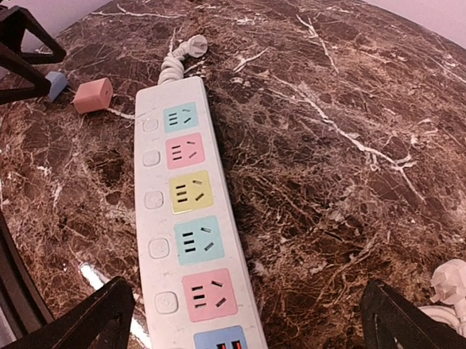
The end effector reaches the white power strip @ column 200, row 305 with its fingertips after moving three centimetres left, eight centimetres down and five centimetres forward.
